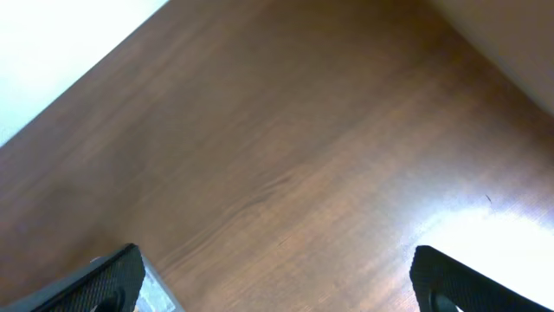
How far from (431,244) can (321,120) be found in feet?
0.860

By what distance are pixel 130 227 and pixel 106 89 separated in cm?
27.2

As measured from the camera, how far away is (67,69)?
531 mm

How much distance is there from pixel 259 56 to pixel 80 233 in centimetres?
46.5

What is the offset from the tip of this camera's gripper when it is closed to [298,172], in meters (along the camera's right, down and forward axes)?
(0.040, -0.005, 0.382)

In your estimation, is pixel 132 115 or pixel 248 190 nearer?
pixel 248 190

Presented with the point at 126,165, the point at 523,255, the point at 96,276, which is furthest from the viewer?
the point at 126,165

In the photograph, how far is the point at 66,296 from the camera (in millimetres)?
62

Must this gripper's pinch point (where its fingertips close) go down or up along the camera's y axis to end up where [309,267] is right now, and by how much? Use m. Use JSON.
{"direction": "down", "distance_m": 0.147}

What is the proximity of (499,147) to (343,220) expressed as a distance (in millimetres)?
272

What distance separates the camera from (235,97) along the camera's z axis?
509 mm

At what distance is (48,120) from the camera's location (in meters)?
0.558

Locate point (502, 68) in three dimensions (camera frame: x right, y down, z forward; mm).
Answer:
(371, -140, 452)

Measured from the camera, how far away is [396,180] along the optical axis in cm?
45.4

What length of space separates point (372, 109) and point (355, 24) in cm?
15.8

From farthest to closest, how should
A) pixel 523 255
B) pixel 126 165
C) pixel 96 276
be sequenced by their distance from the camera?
pixel 126 165 > pixel 523 255 > pixel 96 276

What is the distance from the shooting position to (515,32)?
0.396 metres

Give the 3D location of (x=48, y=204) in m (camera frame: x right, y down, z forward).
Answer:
(-0.434, 0.094, 0.533)

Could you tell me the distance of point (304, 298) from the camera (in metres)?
0.450

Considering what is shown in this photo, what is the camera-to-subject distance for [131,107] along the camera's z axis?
536 mm

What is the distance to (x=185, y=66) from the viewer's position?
1.741 ft

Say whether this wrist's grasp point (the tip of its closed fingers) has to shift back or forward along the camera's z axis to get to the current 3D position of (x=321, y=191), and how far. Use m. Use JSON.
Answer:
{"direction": "forward", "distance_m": 0.373}

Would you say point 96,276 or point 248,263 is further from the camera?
point 248,263

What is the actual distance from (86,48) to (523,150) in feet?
2.529

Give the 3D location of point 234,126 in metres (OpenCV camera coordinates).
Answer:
(-0.072, -0.050, 0.502)

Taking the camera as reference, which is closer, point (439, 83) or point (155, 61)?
point (439, 83)

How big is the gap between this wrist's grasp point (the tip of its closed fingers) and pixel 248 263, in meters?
0.404
